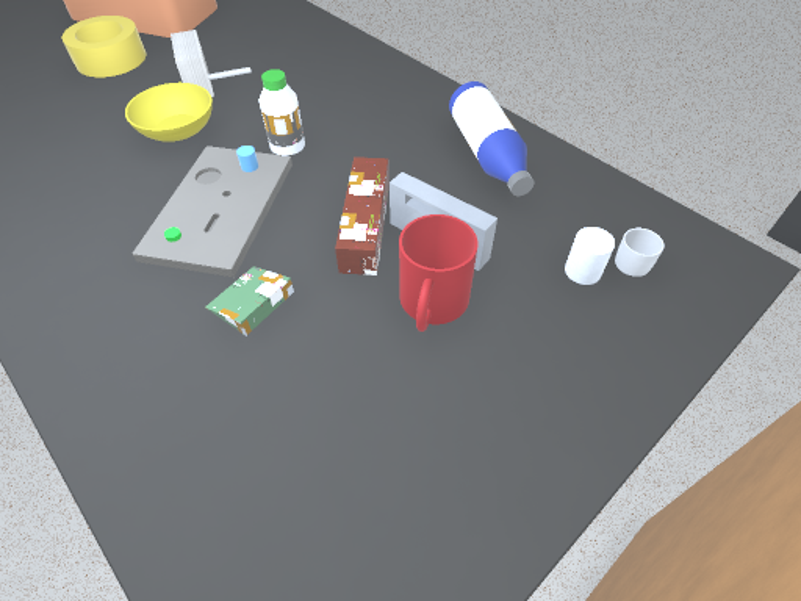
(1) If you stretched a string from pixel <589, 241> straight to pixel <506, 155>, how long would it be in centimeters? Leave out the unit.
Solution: 16.7
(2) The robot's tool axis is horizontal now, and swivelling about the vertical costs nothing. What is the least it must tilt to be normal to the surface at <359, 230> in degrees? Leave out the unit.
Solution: 90
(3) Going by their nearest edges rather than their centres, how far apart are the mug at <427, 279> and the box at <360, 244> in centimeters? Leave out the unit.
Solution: 3.3
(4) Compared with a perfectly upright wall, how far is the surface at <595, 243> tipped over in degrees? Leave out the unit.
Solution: 90
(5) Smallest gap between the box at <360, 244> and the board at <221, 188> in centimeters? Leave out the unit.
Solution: 9.8
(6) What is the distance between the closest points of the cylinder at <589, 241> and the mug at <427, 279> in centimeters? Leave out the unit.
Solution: 11.9
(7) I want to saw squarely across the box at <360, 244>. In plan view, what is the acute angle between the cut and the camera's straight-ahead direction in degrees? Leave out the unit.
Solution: 86
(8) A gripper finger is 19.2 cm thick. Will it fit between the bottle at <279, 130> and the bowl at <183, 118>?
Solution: no
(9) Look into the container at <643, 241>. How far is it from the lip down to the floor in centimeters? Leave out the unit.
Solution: 3.4
